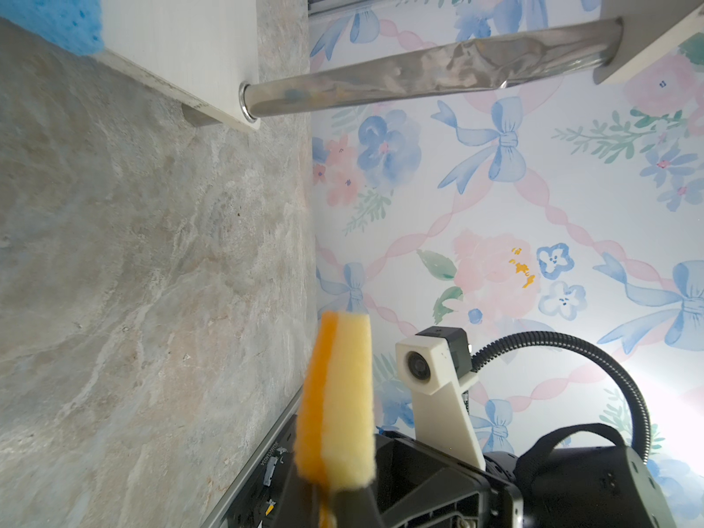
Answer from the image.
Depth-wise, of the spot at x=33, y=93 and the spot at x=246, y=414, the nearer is the spot at x=33, y=93.
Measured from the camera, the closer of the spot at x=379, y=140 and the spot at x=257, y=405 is the spot at x=257, y=405.
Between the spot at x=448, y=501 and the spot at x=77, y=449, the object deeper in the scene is the spot at x=77, y=449.
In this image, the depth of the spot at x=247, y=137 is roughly 377 mm.
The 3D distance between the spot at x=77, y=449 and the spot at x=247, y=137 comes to 339 mm.
